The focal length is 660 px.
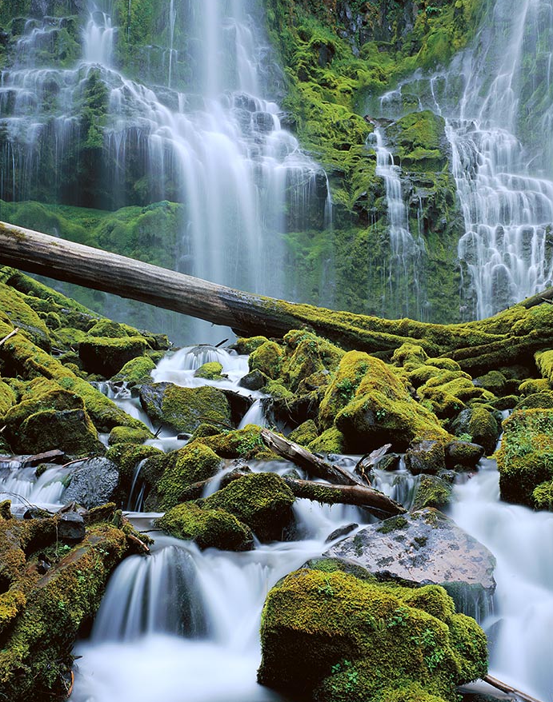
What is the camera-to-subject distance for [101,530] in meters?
4.11

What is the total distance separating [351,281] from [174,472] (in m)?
14.1

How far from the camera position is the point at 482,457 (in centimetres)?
601

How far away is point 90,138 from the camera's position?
57.5 ft

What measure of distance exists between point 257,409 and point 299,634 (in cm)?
479

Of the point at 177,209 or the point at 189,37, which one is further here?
the point at 189,37

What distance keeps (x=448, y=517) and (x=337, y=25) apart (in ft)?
80.8

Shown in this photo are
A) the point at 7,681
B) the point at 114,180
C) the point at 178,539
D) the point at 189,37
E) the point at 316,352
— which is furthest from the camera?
the point at 189,37

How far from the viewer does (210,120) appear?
19824mm

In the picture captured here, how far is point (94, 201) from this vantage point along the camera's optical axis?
705 inches

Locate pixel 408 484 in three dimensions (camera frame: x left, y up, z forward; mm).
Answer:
(-1072, -1063, 5369)

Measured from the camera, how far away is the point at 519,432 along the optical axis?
5.02 m

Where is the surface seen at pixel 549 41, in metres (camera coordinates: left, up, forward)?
(-9.18, 10.41, 20.28)

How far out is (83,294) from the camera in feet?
54.3

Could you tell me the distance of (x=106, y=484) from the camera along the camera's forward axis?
5.36 meters

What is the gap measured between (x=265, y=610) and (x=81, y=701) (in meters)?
1.01

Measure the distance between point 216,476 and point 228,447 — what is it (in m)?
0.38

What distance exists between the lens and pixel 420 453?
18.4ft

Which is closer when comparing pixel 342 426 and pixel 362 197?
pixel 342 426

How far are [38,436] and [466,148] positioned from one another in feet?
58.6

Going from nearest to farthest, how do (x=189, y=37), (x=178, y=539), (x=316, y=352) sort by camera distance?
(x=178, y=539) → (x=316, y=352) → (x=189, y=37)

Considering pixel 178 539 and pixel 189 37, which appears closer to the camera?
pixel 178 539

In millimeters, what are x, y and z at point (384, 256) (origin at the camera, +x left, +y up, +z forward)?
(-3150, 2763, 18683)
